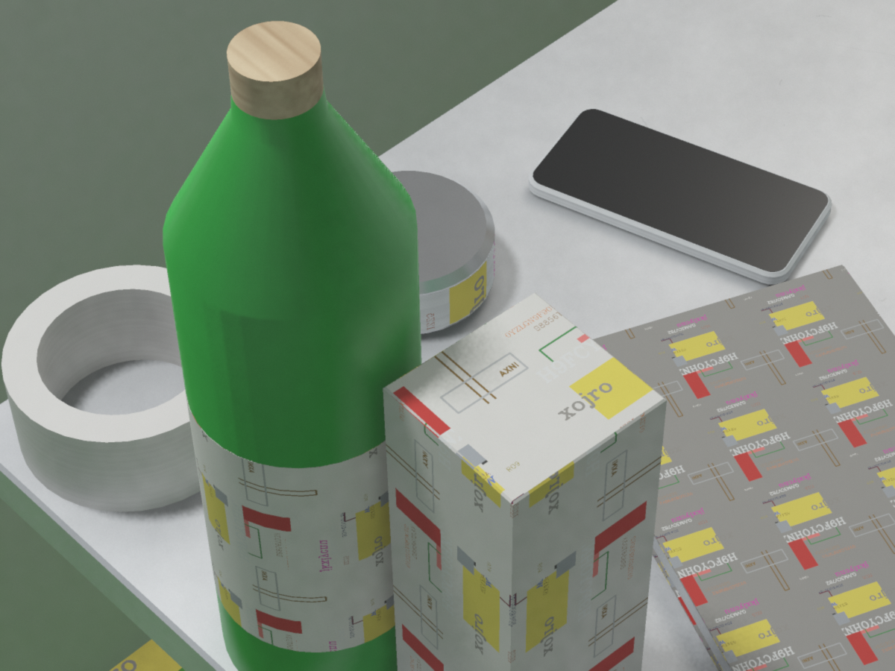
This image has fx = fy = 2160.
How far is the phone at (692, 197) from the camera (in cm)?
111.9
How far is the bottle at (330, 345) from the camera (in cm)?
76.8
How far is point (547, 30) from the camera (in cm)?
178.8
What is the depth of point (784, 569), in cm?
91.2
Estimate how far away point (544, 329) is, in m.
0.766
